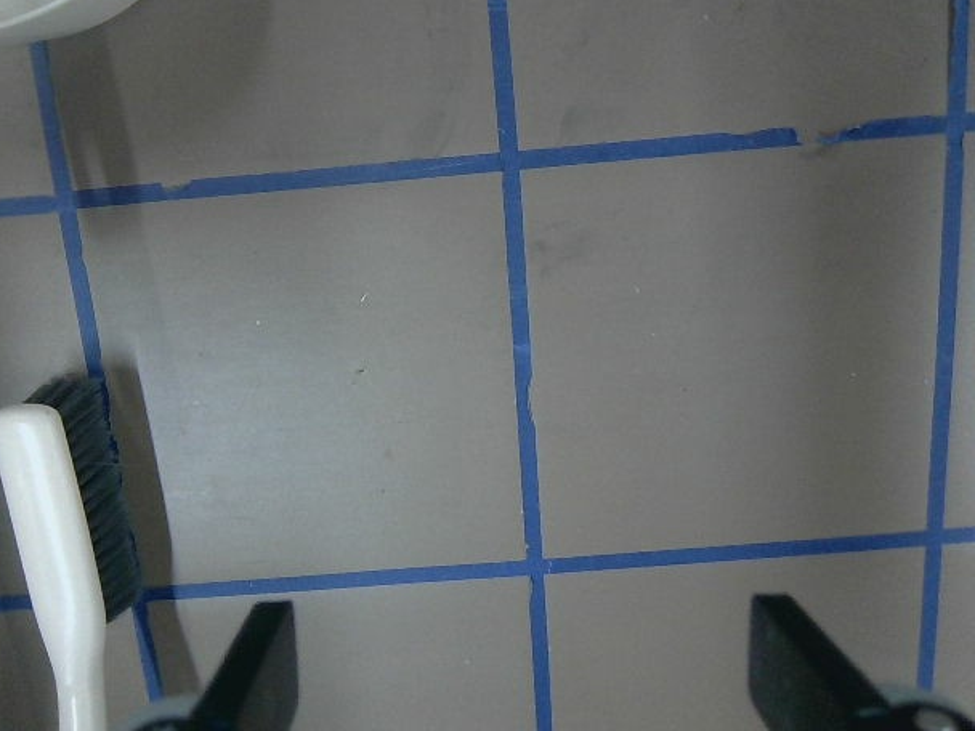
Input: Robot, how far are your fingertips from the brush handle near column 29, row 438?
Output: 31.6 centimetres from the fingertips.
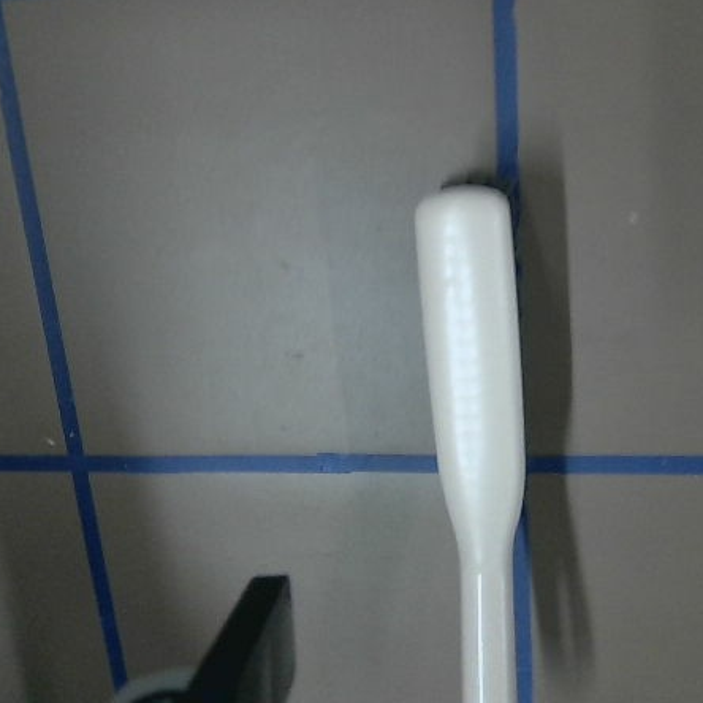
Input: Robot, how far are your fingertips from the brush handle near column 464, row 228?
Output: 15.3 centimetres from the fingertips.
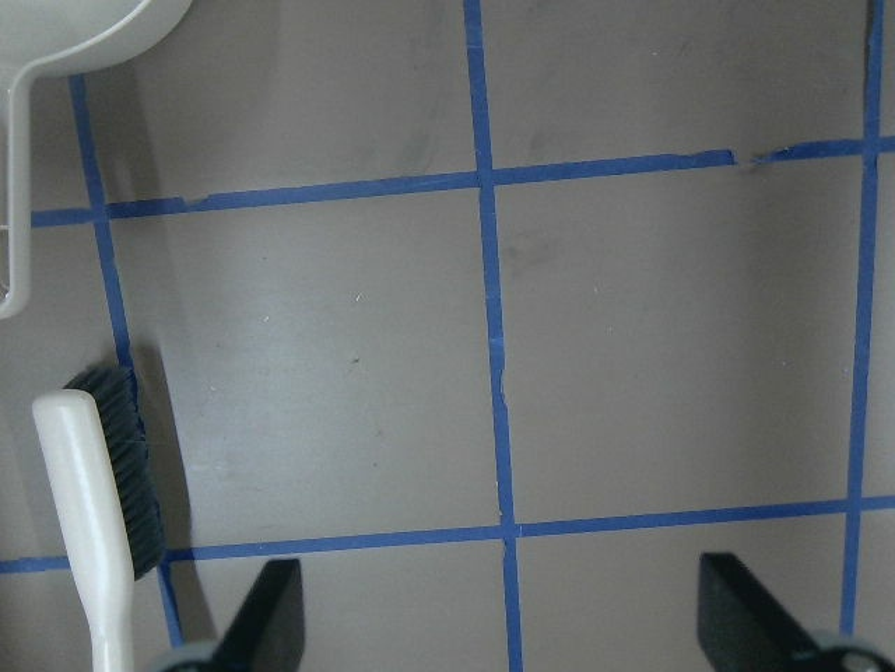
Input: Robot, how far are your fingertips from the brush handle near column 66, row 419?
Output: 31.9 centimetres from the fingertips.
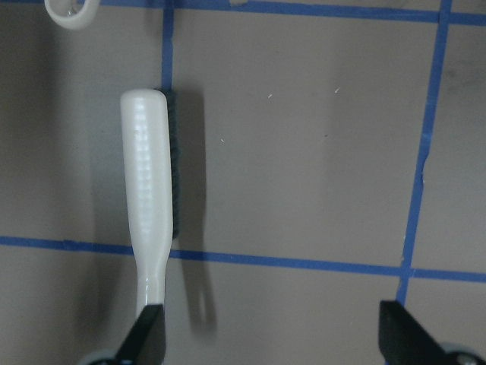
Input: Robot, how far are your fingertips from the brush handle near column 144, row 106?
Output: 19.1 centimetres from the fingertips.
